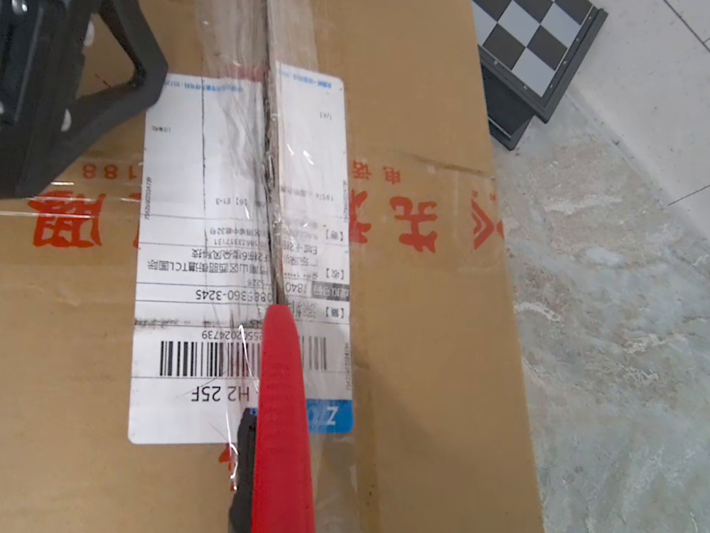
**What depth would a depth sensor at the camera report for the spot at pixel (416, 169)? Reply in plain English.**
That's 20.9 cm.

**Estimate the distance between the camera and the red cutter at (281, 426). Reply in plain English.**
It's about 9.1 cm away.

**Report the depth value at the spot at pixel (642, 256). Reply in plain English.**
Close to 43.8 cm.

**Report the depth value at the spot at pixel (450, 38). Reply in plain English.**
It's about 23.8 cm away.

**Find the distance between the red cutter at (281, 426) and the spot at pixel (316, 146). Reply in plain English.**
About 12.0 cm apart.

